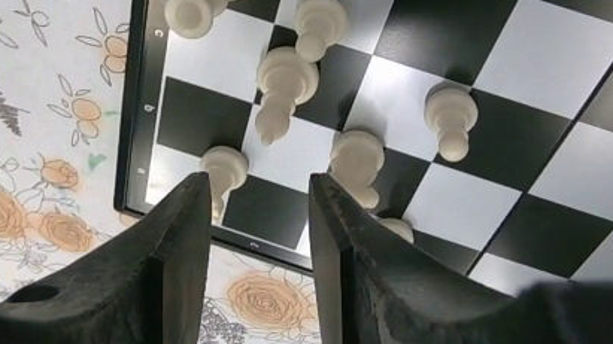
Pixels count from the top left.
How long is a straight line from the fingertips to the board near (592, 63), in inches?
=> 4.0 in.
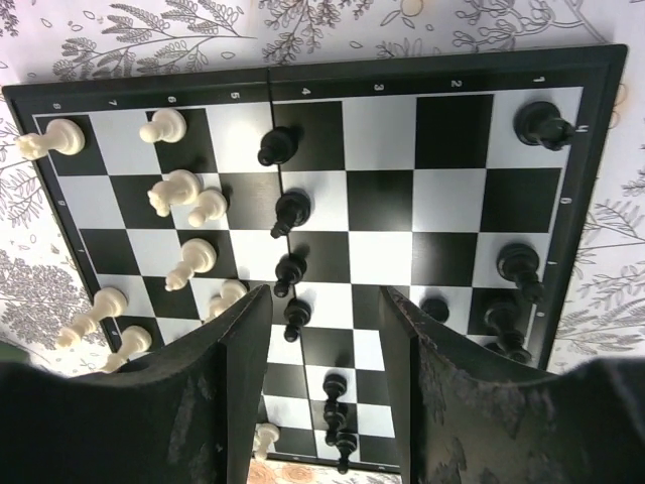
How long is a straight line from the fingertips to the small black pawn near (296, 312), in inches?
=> 3.0 in.
